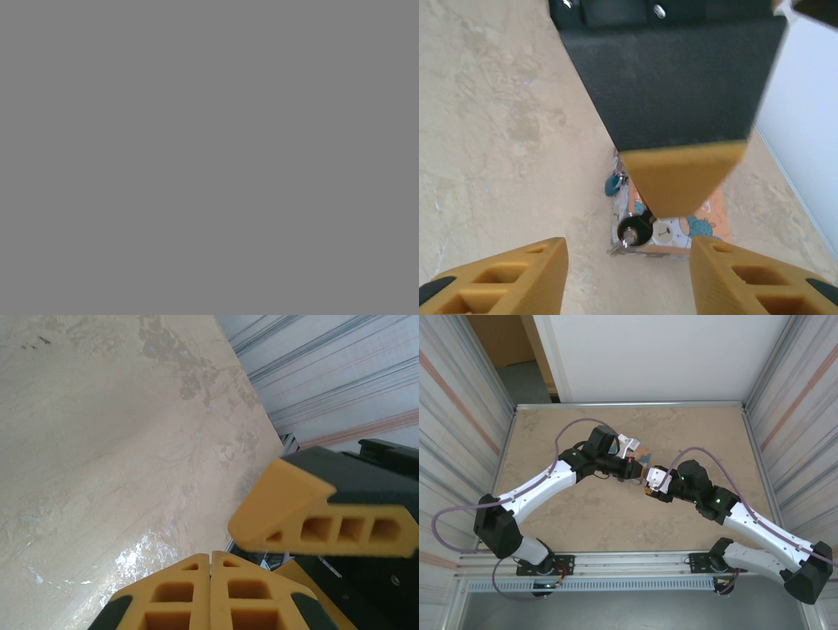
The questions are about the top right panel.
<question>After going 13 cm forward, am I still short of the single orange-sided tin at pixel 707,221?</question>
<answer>yes</answer>
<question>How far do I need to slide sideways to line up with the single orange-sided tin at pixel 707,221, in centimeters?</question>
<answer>right 9.4 cm</answer>
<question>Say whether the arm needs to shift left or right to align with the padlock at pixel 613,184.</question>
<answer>left</answer>
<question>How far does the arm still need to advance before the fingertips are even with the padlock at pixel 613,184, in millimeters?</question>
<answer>212 mm</answer>
